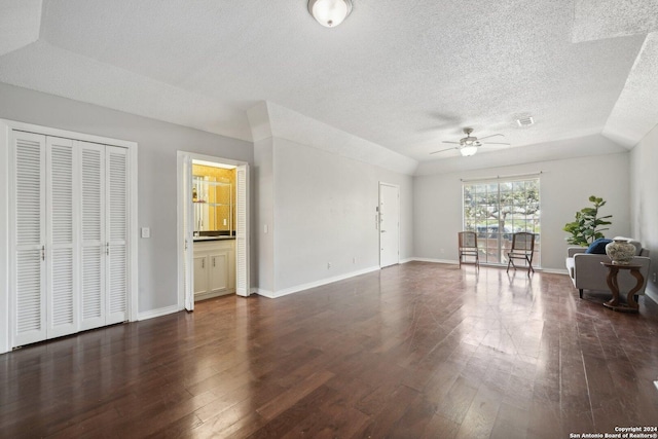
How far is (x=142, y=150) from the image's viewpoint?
3504mm

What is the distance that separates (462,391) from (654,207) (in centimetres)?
453

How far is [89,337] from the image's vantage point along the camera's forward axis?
2.96m

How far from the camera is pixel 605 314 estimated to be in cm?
351

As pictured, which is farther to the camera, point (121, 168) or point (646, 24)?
point (121, 168)

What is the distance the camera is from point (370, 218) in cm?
647

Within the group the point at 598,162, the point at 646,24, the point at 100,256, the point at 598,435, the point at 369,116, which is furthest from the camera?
the point at 598,162

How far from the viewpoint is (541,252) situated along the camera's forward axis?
251 inches

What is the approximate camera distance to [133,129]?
343 cm

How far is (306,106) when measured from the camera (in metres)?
3.90

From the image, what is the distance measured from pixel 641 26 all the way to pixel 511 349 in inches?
113

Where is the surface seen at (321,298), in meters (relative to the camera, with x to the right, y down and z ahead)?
(-0.12, 1.22, 4.31)

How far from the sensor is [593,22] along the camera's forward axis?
2180 millimetres

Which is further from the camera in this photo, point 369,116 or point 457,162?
point 457,162

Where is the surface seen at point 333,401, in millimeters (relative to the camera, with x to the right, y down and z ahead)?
(31, 1223, 1874)

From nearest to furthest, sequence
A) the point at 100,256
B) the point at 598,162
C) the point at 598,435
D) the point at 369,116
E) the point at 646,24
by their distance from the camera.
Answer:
the point at 598,435
the point at 646,24
the point at 100,256
the point at 369,116
the point at 598,162

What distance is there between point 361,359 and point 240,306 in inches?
86.4

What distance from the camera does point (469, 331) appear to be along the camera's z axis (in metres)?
3.00

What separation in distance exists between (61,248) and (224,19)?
286 cm

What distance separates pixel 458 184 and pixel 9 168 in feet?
26.8

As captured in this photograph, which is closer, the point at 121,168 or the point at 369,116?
the point at 121,168

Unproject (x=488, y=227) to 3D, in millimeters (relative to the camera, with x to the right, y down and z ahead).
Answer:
(4079, 210, 7113)

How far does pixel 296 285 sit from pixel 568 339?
3524mm
